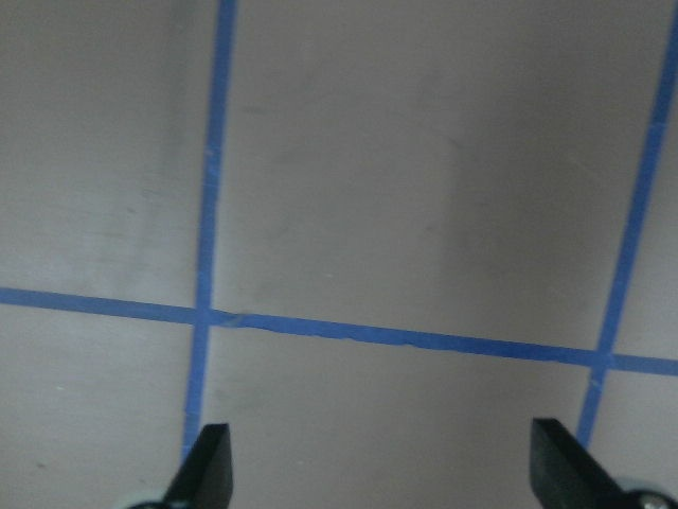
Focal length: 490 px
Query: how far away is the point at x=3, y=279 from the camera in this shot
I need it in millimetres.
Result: 286 mm
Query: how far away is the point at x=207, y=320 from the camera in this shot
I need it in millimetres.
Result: 291 mm
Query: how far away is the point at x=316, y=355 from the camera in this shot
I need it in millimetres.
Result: 295 mm
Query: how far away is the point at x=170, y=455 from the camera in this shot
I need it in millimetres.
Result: 307 mm
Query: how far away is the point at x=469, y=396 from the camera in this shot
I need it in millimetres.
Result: 299 mm
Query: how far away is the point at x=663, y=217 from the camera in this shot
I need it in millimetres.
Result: 278 mm
